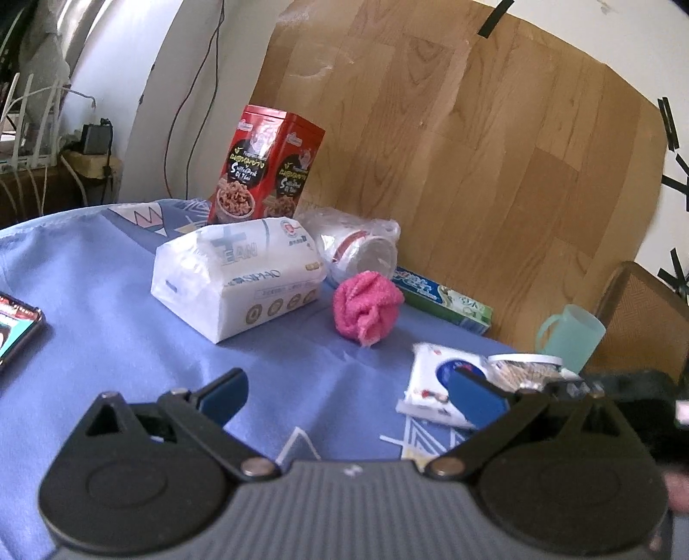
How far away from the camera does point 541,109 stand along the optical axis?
1.271ft

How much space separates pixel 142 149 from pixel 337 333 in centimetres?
52.1

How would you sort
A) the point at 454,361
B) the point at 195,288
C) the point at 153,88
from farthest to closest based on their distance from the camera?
the point at 153,88 → the point at 454,361 → the point at 195,288

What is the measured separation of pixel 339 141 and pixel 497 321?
1.320 ft

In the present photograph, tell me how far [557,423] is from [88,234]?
40.2 cm

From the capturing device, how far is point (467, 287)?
50.8 cm

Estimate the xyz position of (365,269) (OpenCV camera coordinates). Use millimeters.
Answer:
(16, -31, 384)

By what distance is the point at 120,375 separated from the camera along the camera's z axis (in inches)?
5.84

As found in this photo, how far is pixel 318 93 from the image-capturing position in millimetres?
468

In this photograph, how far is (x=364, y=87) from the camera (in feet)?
1.476

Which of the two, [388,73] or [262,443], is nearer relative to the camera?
[262,443]

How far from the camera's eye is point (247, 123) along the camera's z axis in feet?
1.123

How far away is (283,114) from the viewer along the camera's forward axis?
32.6 cm

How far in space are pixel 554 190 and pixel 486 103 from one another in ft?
0.583

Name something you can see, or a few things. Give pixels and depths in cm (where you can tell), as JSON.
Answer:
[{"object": "mint cup", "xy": [571, 336], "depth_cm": 38.8}, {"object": "blue tablecloth", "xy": [108, 302], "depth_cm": 19.6}, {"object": "big white tissue pack", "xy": [237, 280], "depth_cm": 21.4}, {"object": "red snack box", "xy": [265, 168], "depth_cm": 34.4}, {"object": "phone", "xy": [15, 328]}, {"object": "wrapped paper cups", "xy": [358, 250], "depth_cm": 36.3}]

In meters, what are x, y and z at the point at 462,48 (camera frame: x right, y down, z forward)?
(0.180, -0.408, 0.388)

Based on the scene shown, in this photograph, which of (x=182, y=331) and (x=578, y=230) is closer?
(x=182, y=331)

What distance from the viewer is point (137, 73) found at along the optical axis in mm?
376
